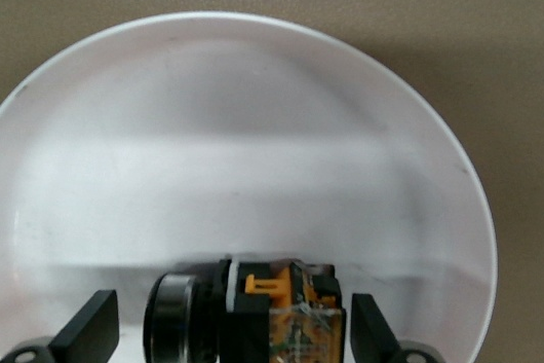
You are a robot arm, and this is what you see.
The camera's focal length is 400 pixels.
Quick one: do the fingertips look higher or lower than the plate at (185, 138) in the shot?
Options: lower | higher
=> lower
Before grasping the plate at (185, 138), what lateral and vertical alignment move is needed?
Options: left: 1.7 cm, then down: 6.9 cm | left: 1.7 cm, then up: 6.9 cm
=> left: 1.7 cm, then up: 6.9 cm
